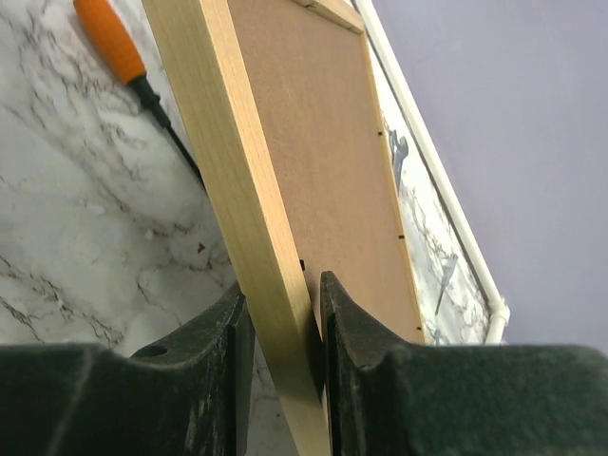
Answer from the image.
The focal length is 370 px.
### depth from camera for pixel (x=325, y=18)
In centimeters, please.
approx. 25 cm

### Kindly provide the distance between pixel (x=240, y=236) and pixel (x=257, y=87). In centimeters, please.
approx. 6 cm

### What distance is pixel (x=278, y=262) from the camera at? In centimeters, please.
approx. 11 cm

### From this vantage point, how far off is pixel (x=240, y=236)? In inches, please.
approx. 4 in

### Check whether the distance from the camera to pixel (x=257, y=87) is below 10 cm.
no

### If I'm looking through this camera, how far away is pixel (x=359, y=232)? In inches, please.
approx. 9 in

